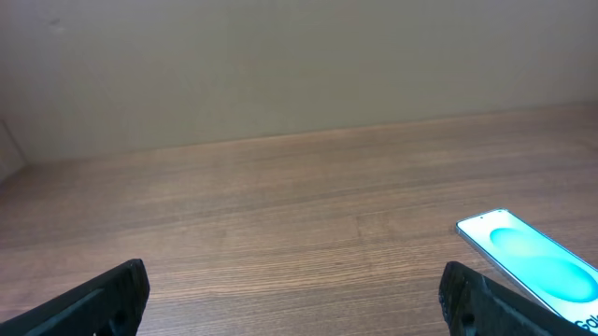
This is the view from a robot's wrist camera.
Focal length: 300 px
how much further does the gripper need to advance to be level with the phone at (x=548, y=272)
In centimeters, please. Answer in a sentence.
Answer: The gripper's remaining advance to be level with the phone at (x=548, y=272) is 13.9 cm.
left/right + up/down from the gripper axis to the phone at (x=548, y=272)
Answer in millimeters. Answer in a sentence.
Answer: Aligning the claw with the phone at (x=548, y=272) in gripper coordinates takes 234 mm right and 138 mm down.
